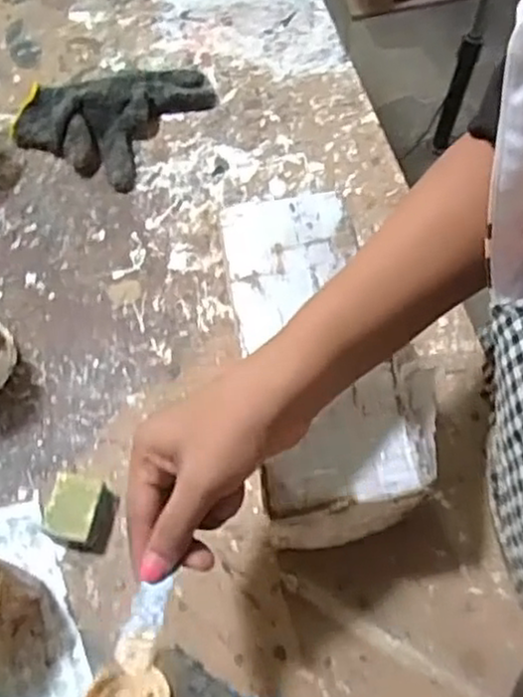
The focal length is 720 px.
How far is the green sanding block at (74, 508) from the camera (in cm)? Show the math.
Endpoints: (89, 476), (68, 549)
Actual span ≈ 5.4 cm
Apparent span = √((89 - 68)² + (549 - 476)²) = 76 px
Distance from the camera = focal length · actual span / apparent span = 720 · 5.4 / 76 = 51.2 cm
